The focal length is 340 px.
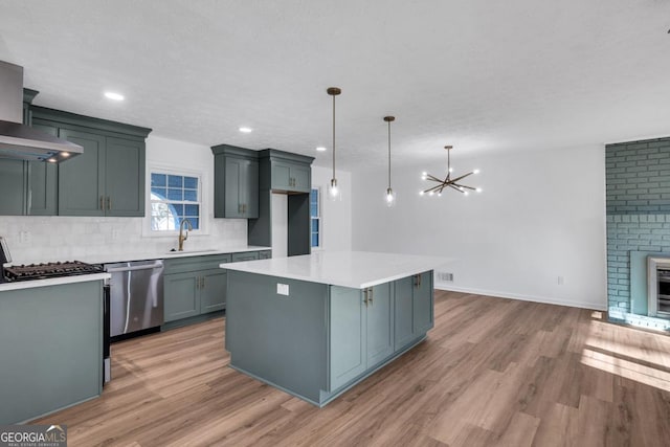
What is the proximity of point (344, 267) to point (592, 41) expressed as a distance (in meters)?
2.32

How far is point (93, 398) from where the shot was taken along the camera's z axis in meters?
2.55

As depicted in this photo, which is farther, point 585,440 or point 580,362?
point 580,362

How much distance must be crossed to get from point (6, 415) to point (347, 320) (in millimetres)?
2265

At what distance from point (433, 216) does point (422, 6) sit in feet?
17.2

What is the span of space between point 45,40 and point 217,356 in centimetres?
284

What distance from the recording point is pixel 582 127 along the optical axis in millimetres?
4168

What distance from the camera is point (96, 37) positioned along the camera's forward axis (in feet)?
7.02

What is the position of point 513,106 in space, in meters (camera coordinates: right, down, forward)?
(1.79, -1.17, 3.42)

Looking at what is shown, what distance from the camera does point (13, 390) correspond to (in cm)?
219

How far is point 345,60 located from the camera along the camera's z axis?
8.03ft

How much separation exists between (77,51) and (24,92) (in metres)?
1.10

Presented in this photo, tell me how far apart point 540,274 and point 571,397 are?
3.35m

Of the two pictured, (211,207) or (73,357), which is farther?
(211,207)

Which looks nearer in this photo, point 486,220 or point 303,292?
point 303,292

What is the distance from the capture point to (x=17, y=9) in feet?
6.12

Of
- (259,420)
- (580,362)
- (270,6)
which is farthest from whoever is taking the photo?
(580,362)

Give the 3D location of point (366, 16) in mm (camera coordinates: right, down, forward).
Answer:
(180, -1170, 1930)

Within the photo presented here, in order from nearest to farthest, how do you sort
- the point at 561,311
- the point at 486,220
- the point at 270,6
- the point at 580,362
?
the point at 270,6 → the point at 580,362 → the point at 561,311 → the point at 486,220

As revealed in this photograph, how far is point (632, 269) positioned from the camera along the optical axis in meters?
4.66

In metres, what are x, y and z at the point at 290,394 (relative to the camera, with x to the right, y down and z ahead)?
(-0.35, 1.33, 2.67)

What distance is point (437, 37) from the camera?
215cm

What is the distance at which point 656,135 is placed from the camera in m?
4.54
